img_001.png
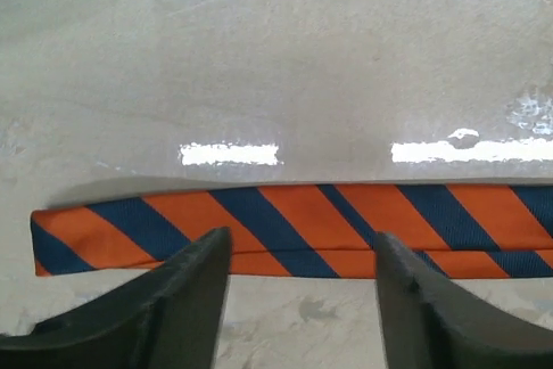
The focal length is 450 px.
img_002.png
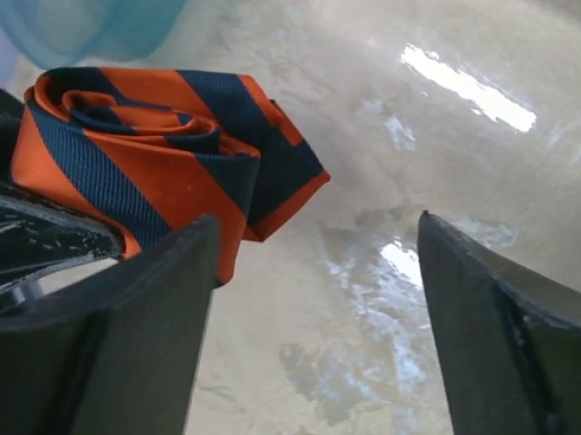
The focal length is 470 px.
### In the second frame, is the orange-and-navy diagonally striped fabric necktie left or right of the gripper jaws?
left

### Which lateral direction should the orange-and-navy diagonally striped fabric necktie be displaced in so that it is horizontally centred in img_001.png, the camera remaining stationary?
left

